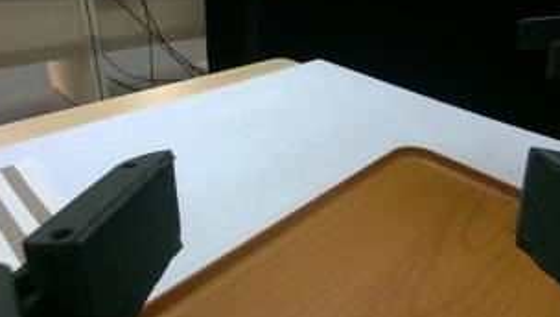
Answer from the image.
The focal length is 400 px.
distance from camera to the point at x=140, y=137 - 46.2 centimeters
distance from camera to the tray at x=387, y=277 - 29.3 centimeters
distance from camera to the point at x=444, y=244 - 32.6 centimeters
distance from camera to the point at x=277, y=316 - 26.3 centimeters
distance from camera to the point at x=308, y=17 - 126.0 centimeters
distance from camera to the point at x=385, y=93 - 62.9 centimeters
